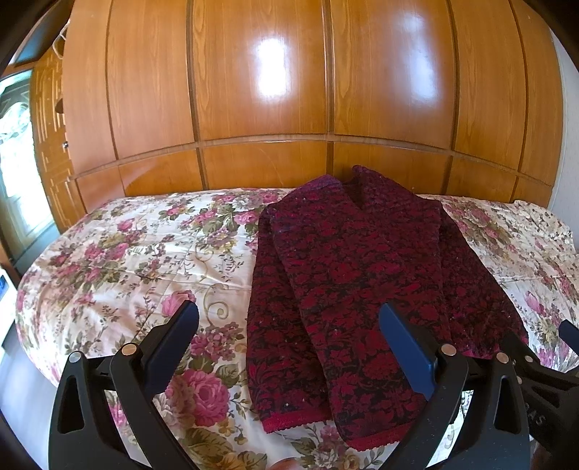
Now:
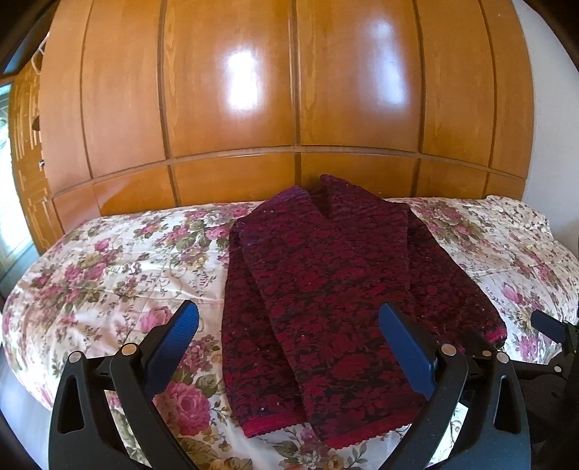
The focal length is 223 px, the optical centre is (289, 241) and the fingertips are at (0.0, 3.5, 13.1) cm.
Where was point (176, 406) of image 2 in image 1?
[193, 394]
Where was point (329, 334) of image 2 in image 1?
[362, 330]
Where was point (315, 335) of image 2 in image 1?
[348, 330]
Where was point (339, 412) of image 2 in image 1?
[367, 412]
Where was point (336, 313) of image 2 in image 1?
[370, 308]
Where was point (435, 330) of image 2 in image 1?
[465, 333]
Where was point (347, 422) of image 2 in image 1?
[374, 423]
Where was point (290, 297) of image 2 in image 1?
[322, 288]
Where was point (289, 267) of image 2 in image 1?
[322, 257]
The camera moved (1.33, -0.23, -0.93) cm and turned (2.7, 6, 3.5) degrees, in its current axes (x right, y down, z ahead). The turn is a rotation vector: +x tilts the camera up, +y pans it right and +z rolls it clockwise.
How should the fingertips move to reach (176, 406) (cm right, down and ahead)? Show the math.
Match in image 1: (193, 394)
Lens distortion: too large to triangulate
Depth by eye ≈ 16.0 cm
Right of the camera ≈ -11.6 cm
Down from the camera ≈ 17.0 cm
Offset = (right, down, depth) - fingertips = (-11.6, 17.0, 16.0) - (0.0, 3.5, 13.1) = (-11.6, 13.5, 2.9) cm
Is that point where the fingertips would close? no
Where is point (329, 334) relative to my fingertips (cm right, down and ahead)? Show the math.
Match in image 1: (362, 330)
Lens distortion: too large to triangulate
Depth by eye ≈ 17.7 cm
Right of the camera ≈ 3.4 cm
Down from the camera ≈ 8.1 cm
Offset = (right, down, depth) - fingertips = (3.4, 8.1, 17.7) - (0.0, 3.5, 13.1) = (3.4, 4.6, 4.6) cm
Is that point where the fingertips would close? no
